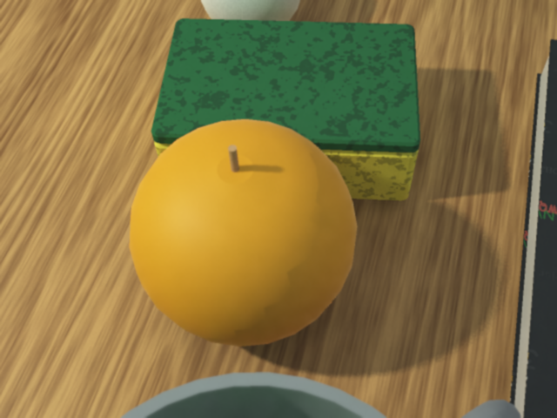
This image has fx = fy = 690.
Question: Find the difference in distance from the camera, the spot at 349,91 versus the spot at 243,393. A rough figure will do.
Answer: roughly 121 millimetres

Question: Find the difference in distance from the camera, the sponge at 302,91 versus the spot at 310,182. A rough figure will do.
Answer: roughly 59 millimetres

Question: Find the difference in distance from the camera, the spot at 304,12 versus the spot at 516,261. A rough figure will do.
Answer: roughly 85 millimetres

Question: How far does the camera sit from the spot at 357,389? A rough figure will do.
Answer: roughly 246 millimetres

